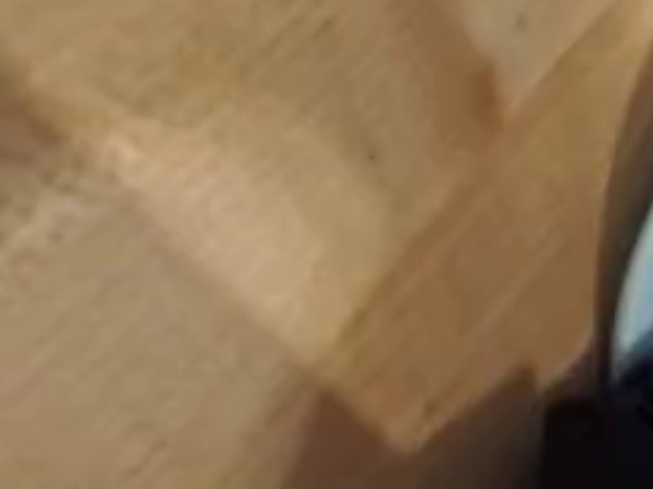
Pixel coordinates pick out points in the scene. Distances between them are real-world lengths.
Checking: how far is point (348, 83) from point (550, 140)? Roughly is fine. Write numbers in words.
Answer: five centimetres
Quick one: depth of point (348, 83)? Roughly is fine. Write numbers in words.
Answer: twelve centimetres
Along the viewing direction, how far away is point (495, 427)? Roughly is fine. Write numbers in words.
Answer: fifteen centimetres
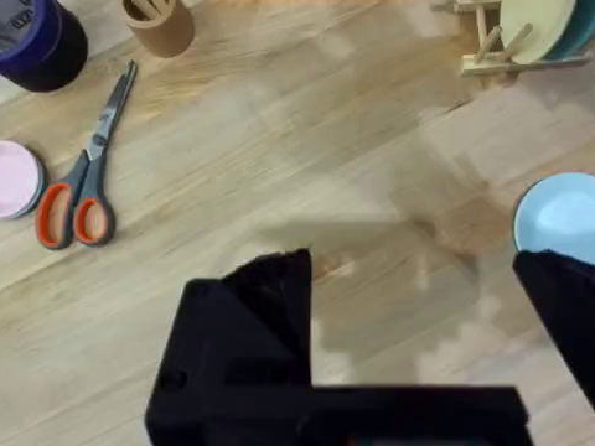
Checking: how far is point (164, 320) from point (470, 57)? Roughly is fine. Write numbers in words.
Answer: forty centimetres
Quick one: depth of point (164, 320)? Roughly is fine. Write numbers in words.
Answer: forty-five centimetres
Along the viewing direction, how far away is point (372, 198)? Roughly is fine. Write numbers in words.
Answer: forty-five centimetres
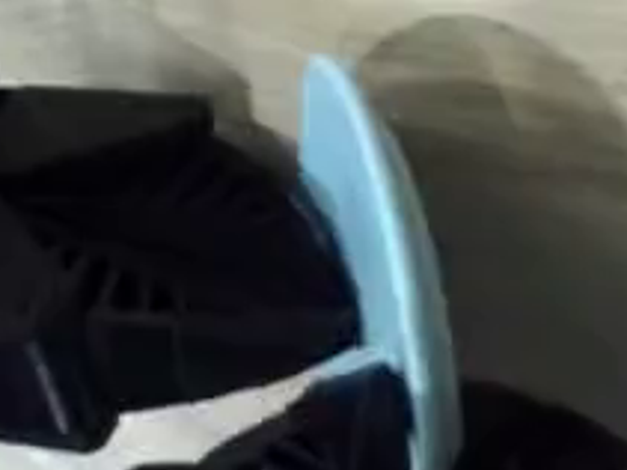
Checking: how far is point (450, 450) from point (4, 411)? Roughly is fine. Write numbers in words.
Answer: ten centimetres
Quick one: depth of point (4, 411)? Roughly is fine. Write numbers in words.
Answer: twenty-three centimetres
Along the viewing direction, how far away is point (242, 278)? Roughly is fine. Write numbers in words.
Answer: twenty-four centimetres
